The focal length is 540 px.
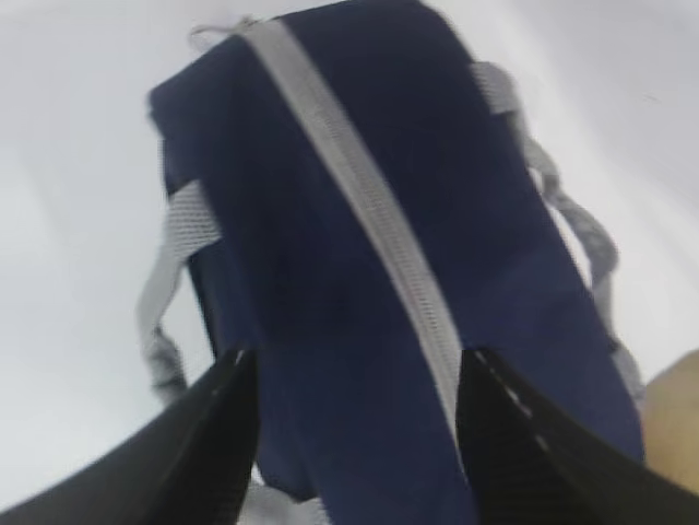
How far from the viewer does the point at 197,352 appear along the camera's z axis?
369 mm

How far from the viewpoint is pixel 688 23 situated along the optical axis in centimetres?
44.3

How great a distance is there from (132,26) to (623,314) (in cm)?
41.7

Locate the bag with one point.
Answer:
[328, 273]

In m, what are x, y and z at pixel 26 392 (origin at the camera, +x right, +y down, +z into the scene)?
(-0.211, 0.096, 0.354)

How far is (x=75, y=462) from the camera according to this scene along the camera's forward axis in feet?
1.153

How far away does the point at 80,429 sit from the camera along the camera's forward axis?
355 mm

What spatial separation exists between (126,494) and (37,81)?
387mm

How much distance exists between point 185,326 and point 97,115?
0.521ft

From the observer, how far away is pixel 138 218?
14.74 inches

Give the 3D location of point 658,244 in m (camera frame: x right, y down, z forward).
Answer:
(0.238, 0.000, 0.418)

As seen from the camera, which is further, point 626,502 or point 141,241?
point 141,241

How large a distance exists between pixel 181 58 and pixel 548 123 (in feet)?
0.914

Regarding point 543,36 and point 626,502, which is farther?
point 543,36

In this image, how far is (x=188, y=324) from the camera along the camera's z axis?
0.371 meters

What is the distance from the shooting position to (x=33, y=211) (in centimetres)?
36.6

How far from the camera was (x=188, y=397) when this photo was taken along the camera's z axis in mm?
93
